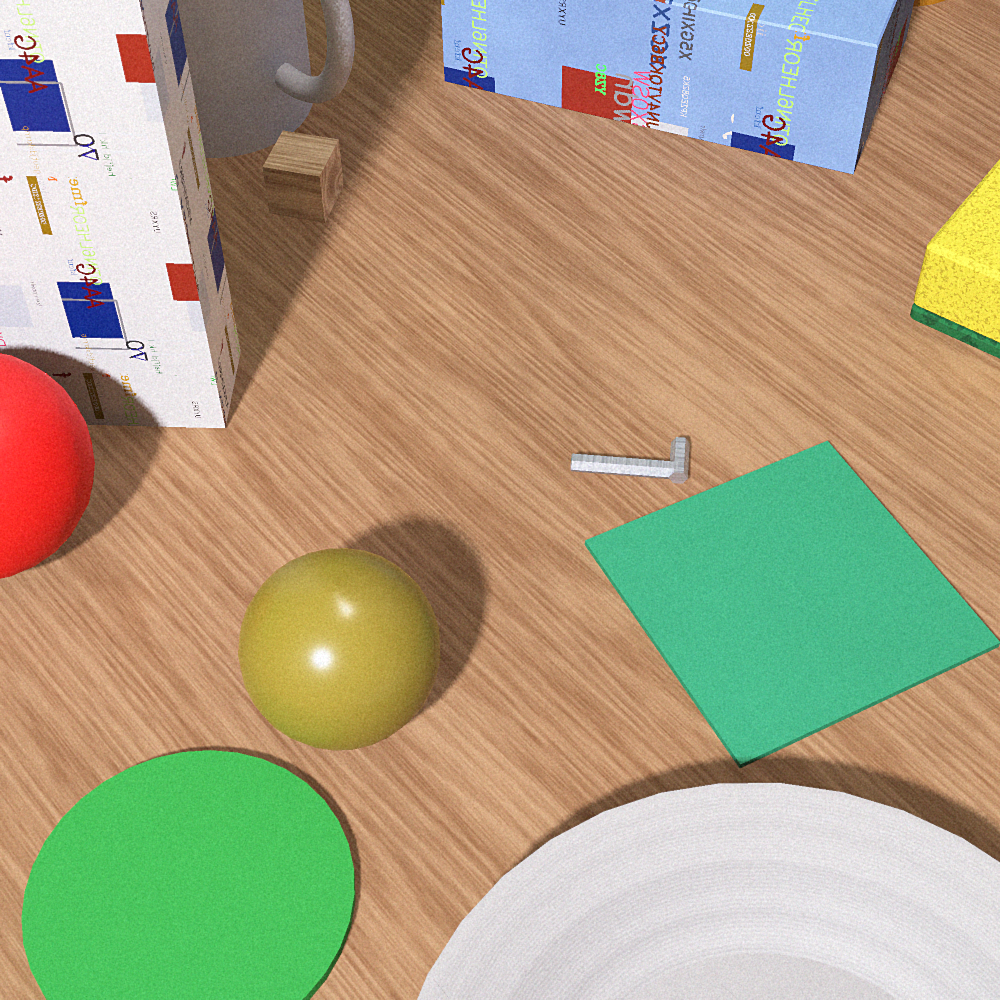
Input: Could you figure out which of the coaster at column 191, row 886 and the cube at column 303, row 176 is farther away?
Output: The cube.
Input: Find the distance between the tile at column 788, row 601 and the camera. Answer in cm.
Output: 51.4 cm.
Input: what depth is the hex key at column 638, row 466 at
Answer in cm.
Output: 54.6 cm.
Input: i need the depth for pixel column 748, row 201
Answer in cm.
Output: 63.8 cm.
